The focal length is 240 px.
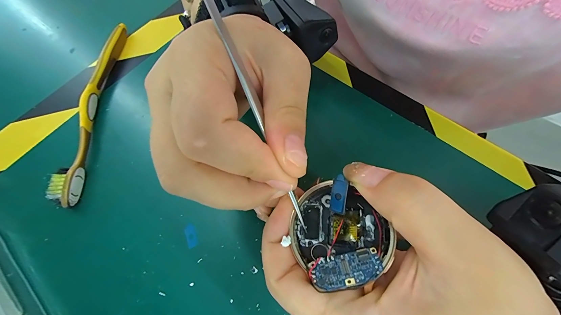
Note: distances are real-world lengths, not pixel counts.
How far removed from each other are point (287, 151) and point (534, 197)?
0.10 metres

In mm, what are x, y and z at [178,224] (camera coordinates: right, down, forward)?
(-73, 48, 176)

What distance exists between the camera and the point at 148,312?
6.11 inches

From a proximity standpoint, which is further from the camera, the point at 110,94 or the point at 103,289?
the point at 110,94

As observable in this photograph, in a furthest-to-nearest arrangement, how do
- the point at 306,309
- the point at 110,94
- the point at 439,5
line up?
the point at 110,94 > the point at 439,5 > the point at 306,309

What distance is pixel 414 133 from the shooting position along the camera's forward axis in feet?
0.63

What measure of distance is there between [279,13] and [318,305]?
0.18 metres

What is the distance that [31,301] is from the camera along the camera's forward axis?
0.16 meters

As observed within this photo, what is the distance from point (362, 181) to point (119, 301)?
172mm

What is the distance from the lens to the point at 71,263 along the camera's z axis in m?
0.17

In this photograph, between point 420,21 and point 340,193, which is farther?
point 420,21

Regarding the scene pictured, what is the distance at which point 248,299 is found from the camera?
155 millimetres

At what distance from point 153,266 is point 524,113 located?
0.31 metres

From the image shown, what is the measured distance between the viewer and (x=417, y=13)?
15.6cm

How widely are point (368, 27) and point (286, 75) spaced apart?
4.64 inches

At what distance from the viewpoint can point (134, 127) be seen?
0.21 meters

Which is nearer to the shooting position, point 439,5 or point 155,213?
point 439,5

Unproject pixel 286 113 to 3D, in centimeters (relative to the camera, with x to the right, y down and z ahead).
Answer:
(0.2, -1.8, 9.9)

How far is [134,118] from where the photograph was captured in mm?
214

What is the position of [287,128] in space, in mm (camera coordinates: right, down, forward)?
(3, -11, 96)

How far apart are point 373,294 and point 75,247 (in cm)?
19.8

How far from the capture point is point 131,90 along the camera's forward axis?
22.4 centimetres

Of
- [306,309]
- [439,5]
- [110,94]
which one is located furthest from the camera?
[110,94]
